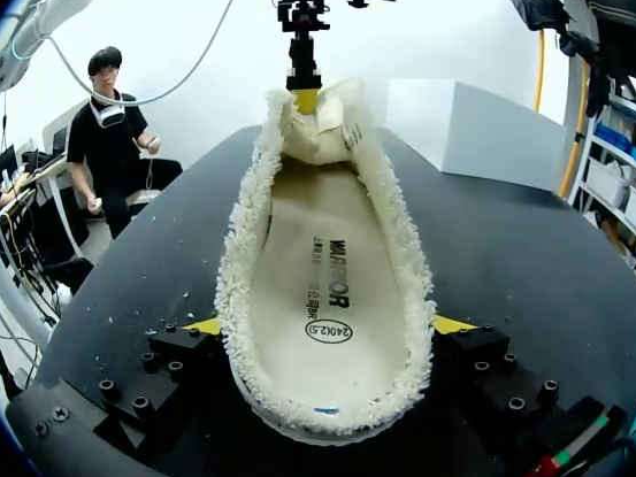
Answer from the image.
> Need the closer of the spot at (x=485, y=59) and the cream insole near (x=328, y=302) to the camera.
The cream insole near (x=328, y=302).
> which one is more distant the spot at (x=469, y=82) or the spot at (x=132, y=282)
The spot at (x=469, y=82).
> Give me the range from the camera to the spot at (x=366, y=38). Report lengths in centimeters.
Approximately 106.1 cm.
> Depth check: which is nearer the camera, the spot at (x=143, y=272) or the spot at (x=253, y=41)?
The spot at (x=143, y=272).
> How far apart are the cream insole near (x=328, y=302) and the spot at (x=469, y=82) in real space, point to point, in centimeters?
Approximately 181.4 cm.
> I'm wondering how far the spot at (x=251, y=87) is from the spot at (x=253, y=41). Report lengths in centimeters.
Approximately 30.3 cm.
> does the spot at (x=251, y=87) sit further than 100 cm away from the lens
(yes/no)
Yes.
